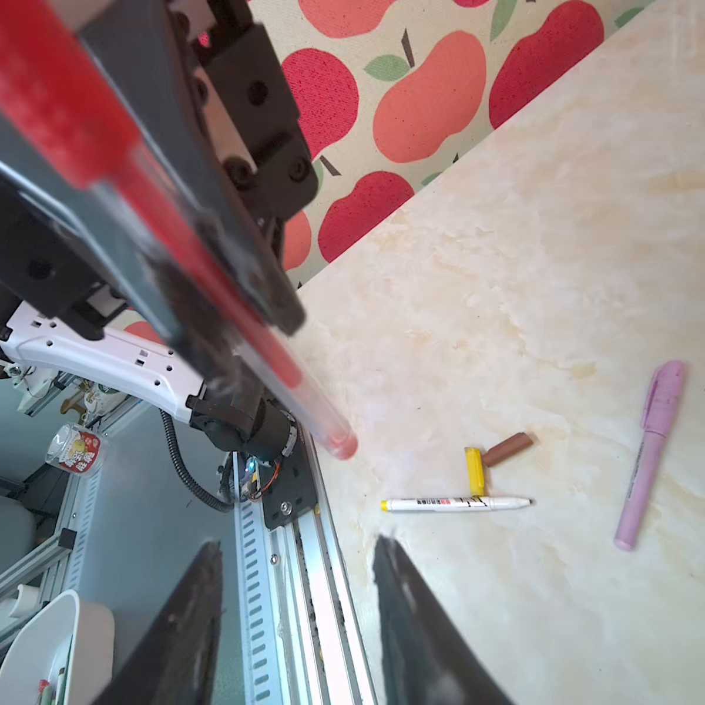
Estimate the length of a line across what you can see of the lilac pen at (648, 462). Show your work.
True size ≈ 13.5 cm
Edge pixels: (628, 549), (672, 361)
Size in the image = √((672 - 628)² + (549 - 361)²) = 193 px
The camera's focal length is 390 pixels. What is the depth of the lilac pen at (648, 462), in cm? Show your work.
Depth = focal length × true size / size in the image = 390 × 13.5 / 193 = 27.3 cm
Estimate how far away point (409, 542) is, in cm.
35.6
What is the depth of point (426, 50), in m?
0.563
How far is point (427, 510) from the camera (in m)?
0.361
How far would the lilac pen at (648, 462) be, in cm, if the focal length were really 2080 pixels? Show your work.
Depth = focal length × true size / size in the image = 2080 × 13.5 / 193 = 145.5 cm
